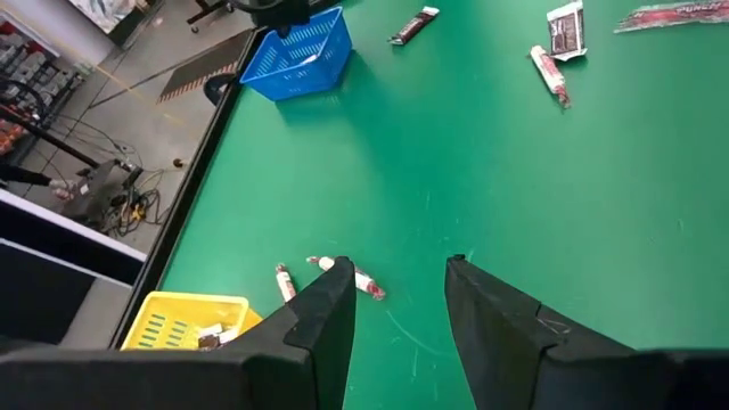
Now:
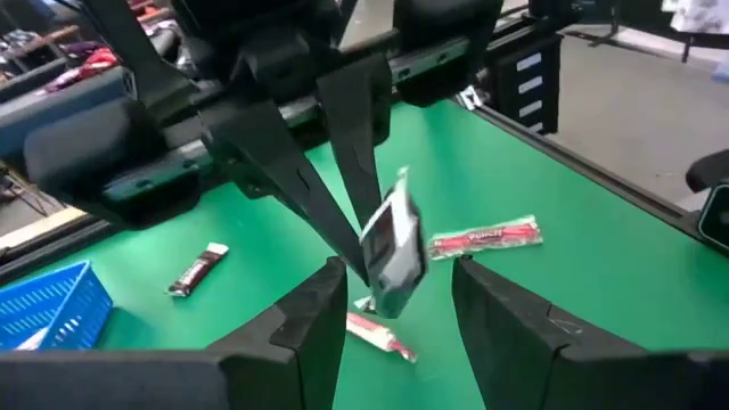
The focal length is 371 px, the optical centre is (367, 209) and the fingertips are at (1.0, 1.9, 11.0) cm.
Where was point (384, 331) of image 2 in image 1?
[559, 78]
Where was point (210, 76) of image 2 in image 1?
out of view
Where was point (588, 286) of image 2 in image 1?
out of view
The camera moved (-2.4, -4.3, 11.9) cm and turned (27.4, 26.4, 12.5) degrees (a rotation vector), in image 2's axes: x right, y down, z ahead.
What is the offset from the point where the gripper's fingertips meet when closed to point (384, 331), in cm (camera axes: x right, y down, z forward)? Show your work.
Same point in image 1: (559, 78)
Lens distortion: small
With the camera's turn undone = (559, 78) rotated by (-27.4, -26.4, -12.5) degrees = (358, 251)
Disparity in y = 251 - 331 = -80 px
Pixels from centre = 251 - 209 = 42 px
Depth = (focal length × move down - pixels from centre × move ahead) / disparity = (371 × (-4.3) - 42 × 11.9) / (-80) = (-1595.3 - 499.8) / (-80) = -2095.1 / (-80) = 26.2 cm
Right of the camera = (x - centre x) × depth / focal length = (384 - 367) × 26.2 / 371 = 1.2 cm
Down from the camera = (y - centre y) × depth / focal length = (331 - 209) × 26.2 / 371 = 8.6 cm
Offset = (right, down, depth) - fingertips = (1.2, 8.6, 26.2) - (1.0, 1.9, 11.0) = (0.2, 6.7, 15.2) cm
Is that point where the fingertips would close? no
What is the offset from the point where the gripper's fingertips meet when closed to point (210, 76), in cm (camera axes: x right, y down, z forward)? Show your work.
Same point in image 1: out of view, so can't triangulate
Depth ≈ 13.7 cm
Right of the camera = (x - centre x) × depth / focal length = (210 - 367) × 13.7 / 371 = -5.8 cm
Down from the camera = (y - centre y) × depth / focal length = (76 - 209) × 13.7 / 371 = -4.9 cm
Offset = (right, down, depth) - fingertips = (-5.8, -4.9, 13.7) - (1.0, 1.9, 11.0) = (-6.8, -6.8, 2.7) cm
Is that point where the fingertips would close? no
